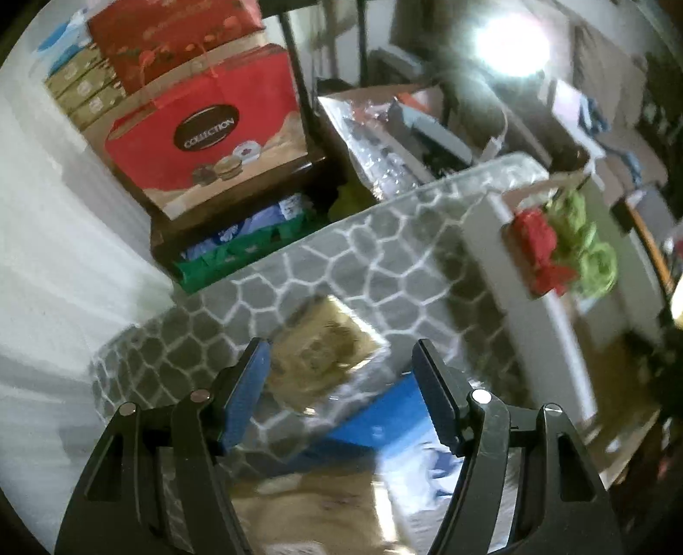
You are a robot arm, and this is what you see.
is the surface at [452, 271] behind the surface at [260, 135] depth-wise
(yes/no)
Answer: no
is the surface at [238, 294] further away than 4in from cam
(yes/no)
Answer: yes
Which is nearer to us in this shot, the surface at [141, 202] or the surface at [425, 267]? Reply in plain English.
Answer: That's the surface at [425, 267].
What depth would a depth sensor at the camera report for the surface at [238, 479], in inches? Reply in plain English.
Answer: About 5.9in from the camera.
